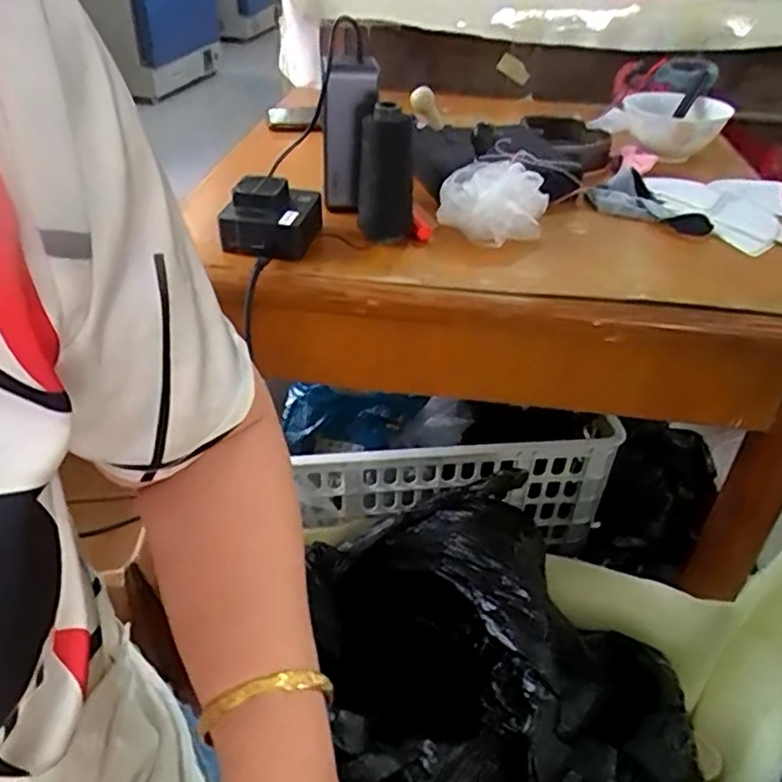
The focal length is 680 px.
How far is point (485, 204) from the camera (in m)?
0.596
